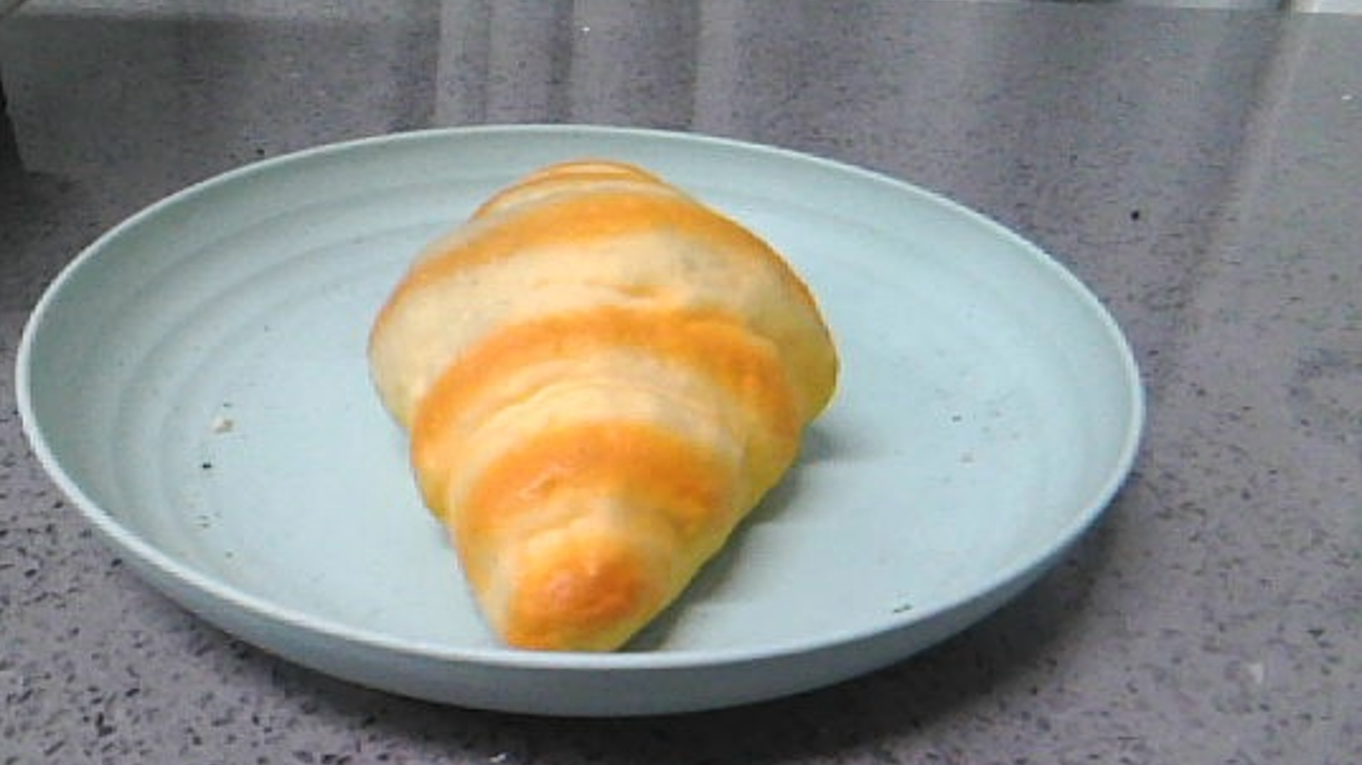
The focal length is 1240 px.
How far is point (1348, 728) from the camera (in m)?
0.199
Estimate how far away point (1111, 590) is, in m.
0.224
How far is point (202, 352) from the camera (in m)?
0.262
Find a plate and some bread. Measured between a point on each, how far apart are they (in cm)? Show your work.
Plate: pixel (204, 412), depth ≈ 24.8 cm
Bread: pixel (606, 367), depth ≈ 20.5 cm
Offset across the image ≈ 8.1 cm
Depth offset = 24.8 - 20.5 = 4.3 cm
Total distance = sqrt(offset across the image^2 + depth offset^2) = sqrt(8.1^2 + 4.3^2) = 9.2 cm
